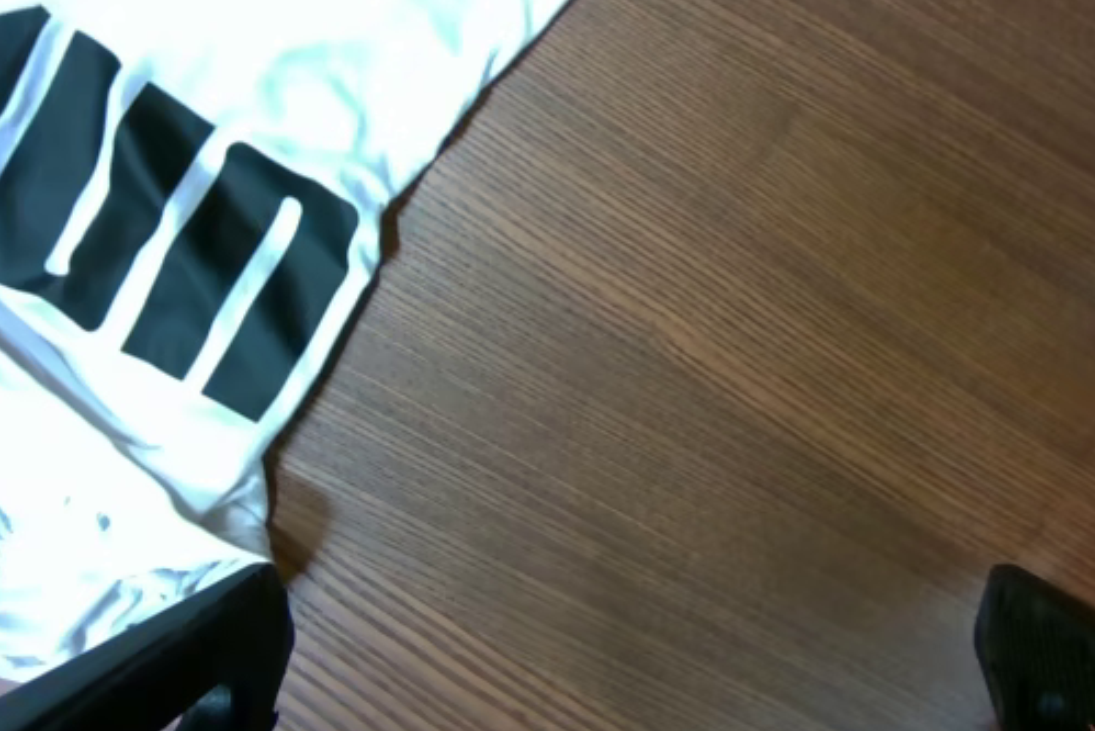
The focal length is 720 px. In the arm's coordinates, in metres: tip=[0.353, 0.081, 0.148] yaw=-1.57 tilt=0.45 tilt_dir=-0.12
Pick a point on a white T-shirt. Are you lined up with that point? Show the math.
White T-shirt: pixel (202, 102)
Where the gripper would land: (610, 439)
Offset right in the image: about -0.130 m
Offset up in the image: about 0.109 m
Image right, in the arm's axes = (cos(yaw), sin(yaw)) = (cos(-1.57), sin(-1.57)) = (0.001, -1.000)
Image up, in the arm's axes = (-sin(yaw), cos(yaw)) = (1.000, 0.001)
Move = offset right * image right + offset up * image up = -0.130 * (0.001, -1.000) + 0.109 * (1.000, 0.001) = (0.109, 0.130) m
Target = tip + move = (0.353, 0.081) + (0.109, 0.130) = (0.462, 0.211) m
Length of the move = sqrt(0.109^2 + 0.130^2) = 0.170 m
Lined up (within 0.02 m)? 0.170 >= 0.02, so no
